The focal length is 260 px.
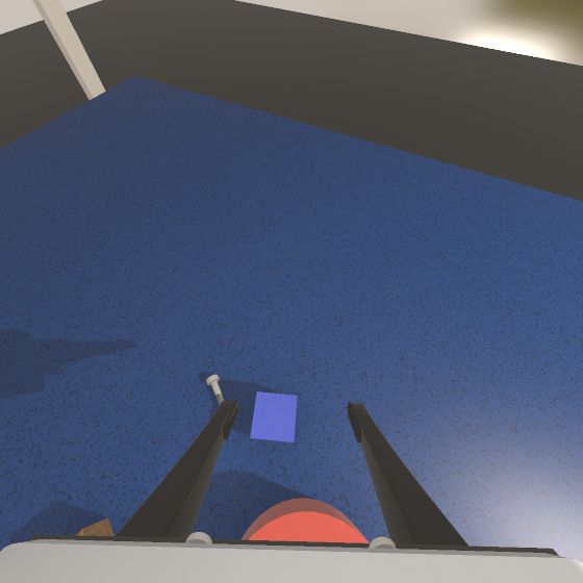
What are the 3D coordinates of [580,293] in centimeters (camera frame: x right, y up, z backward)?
(35.2, -0.2, -31.7)

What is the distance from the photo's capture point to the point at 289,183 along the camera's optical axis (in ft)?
1.33

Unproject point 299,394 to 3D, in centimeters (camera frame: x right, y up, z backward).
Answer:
(0.8, -9.9, -25.1)

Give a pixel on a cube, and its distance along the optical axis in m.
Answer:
(274, 416), 0.210 m

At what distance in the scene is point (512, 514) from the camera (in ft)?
0.69

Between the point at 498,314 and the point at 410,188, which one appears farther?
the point at 410,188

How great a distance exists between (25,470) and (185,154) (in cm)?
44.1

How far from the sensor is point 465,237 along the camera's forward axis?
1.175ft

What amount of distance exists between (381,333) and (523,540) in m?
0.19

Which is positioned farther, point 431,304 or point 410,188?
point 410,188

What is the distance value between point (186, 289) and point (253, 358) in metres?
0.12

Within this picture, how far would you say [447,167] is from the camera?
0.44 m

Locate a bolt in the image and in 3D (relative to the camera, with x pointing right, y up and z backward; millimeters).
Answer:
(216, 387), at (-71, -90, -244)

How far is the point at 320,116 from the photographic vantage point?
210.4cm

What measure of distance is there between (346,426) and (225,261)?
228 millimetres

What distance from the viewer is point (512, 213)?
0.38 meters

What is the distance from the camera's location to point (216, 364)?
26.4 cm

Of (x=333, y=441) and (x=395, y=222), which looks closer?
(x=333, y=441)

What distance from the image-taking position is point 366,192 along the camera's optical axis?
0.40 m
